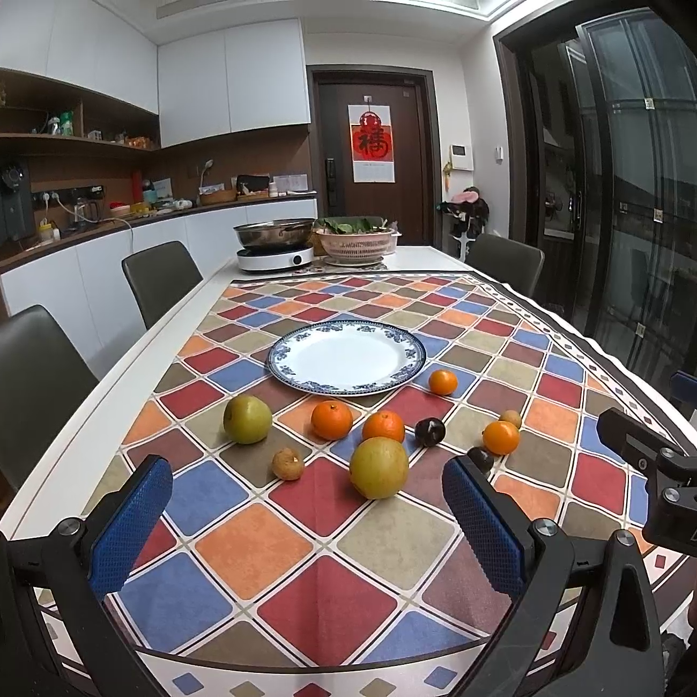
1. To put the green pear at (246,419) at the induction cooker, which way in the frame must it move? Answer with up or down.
up
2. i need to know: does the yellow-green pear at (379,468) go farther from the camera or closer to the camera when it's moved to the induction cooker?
farther
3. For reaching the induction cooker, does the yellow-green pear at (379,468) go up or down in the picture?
up
